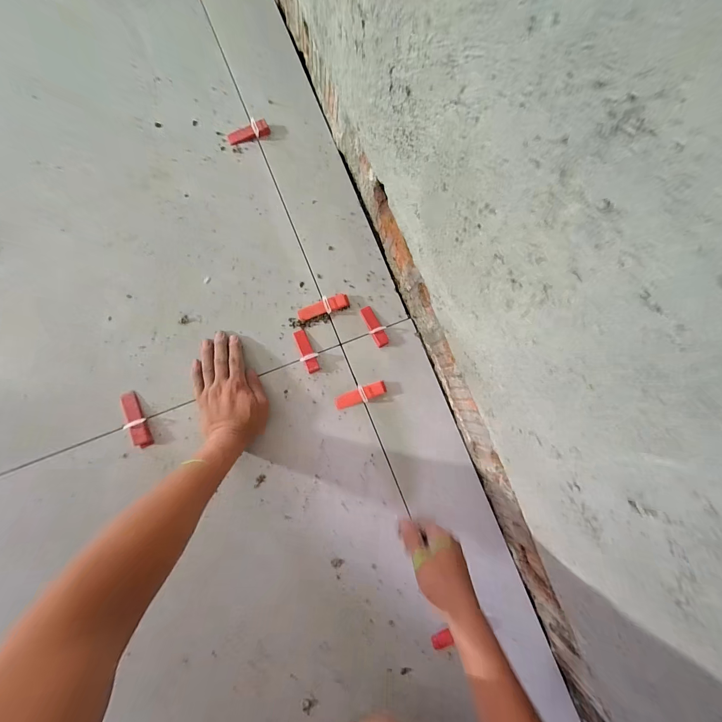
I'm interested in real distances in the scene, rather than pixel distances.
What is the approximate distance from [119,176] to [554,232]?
2.122 ft

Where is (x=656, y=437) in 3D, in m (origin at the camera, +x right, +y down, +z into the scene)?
(0.183, 0.047, 0.195)

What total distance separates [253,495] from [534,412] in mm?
415

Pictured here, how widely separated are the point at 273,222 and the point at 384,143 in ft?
0.80

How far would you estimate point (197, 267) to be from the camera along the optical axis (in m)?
0.52

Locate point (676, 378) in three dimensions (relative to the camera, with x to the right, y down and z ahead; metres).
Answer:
(0.172, 0.010, 0.172)

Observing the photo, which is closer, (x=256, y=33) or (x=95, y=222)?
(x=95, y=222)

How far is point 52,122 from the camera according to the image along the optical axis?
503mm

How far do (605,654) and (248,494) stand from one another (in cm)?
47.8

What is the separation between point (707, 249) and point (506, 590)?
0.59 metres

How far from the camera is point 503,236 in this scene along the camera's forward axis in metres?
0.26

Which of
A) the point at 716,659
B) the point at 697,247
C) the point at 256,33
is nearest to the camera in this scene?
the point at 697,247

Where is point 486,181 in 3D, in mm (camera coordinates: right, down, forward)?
(100, -143, 250)

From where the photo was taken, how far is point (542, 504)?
1.154ft

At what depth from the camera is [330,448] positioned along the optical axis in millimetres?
515

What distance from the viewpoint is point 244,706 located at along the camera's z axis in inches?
18.04

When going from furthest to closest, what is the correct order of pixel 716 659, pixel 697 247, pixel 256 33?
pixel 256 33, pixel 716 659, pixel 697 247

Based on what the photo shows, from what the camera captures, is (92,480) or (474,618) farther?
(92,480)

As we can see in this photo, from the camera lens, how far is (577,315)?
0.707 feet

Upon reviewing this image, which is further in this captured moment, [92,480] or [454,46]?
[92,480]

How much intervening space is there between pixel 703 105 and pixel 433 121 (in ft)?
0.68

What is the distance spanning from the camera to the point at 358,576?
0.49 metres

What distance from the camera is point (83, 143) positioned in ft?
1.67
